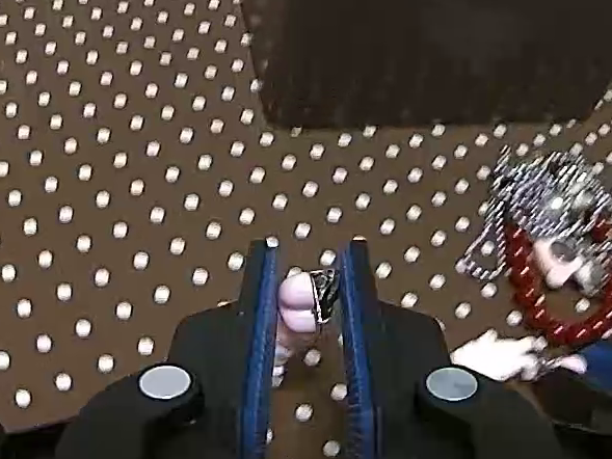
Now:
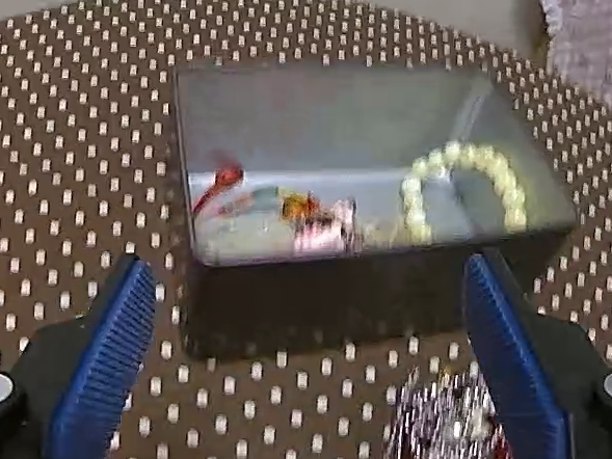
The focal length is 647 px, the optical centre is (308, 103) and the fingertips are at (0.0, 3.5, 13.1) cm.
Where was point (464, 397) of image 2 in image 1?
[561, 172]
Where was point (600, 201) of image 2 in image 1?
out of view
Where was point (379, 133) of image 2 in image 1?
out of view
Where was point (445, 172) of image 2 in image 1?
out of view
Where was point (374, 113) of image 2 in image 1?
out of view
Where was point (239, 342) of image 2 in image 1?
[327, 102]
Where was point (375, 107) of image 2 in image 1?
out of view
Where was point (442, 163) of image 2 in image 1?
out of view
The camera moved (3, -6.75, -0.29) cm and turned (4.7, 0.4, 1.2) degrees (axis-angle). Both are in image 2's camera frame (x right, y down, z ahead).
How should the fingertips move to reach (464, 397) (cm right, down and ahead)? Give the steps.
Match in image 1: (561, 172)
Lens distortion: too large to triangulate
Depth ≈ 21.5 cm
Right of the camera ≈ 5.7 cm
Down from the camera ≈ 10.8 cm
From the fingertips = (right, down, depth) - fingertips = (5.7, 10.8, 21.5) - (0.0, 3.5, 13.1) = (5.7, 7.3, 8.4) cm
Between the fingers? no
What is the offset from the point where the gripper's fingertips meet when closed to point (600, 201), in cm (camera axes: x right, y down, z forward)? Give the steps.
Match in image 1: out of view, so can't triangulate
Depth ≈ 32.9 cm
Right of the camera ≈ 16.2 cm
Down from the camera ≈ 5.5 cm
From the fingertips = (right, down, depth) - fingertips = (16.2, 5.5, 32.9) - (0.0, 3.5, 13.1) = (16.2, 2.0, 19.8) cm
Between the fingers? no
